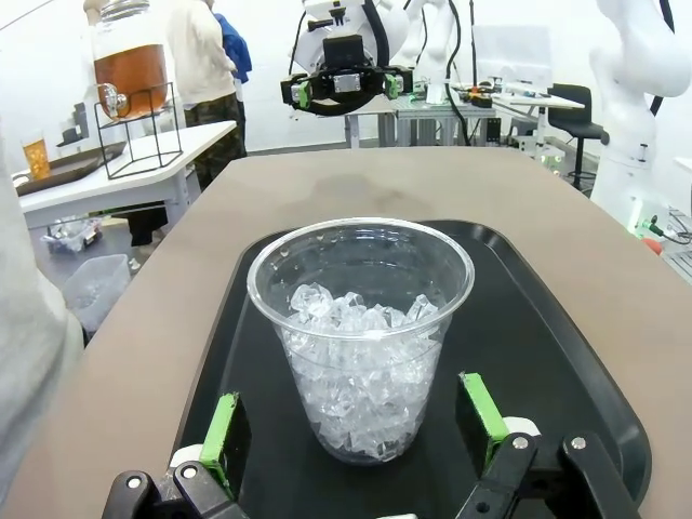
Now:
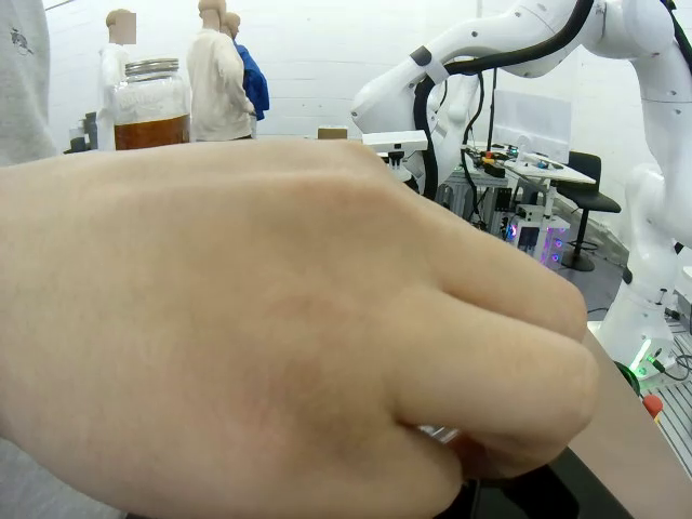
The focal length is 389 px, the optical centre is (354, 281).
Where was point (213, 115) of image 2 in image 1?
[196, 78]
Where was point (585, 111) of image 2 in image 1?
[570, 46]
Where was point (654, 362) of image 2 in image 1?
[651, 227]
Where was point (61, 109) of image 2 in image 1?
[49, 106]
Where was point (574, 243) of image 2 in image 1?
[573, 174]
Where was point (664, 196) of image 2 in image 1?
[623, 49]
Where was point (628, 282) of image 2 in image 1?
[607, 144]
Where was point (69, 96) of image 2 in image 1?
[56, 92]
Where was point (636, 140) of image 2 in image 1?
hidden
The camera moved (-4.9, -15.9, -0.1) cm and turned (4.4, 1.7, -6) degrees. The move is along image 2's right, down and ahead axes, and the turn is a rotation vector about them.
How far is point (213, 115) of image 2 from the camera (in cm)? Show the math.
Match in image 1: (196, 78)
Lens distortion: too large to triangulate
Depth by eye ≈ 177.1 cm
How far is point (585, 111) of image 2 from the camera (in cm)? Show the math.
Match in image 1: (570, 46)
Lens distortion: too large to triangulate
Depth by eye ≈ 310.1 cm
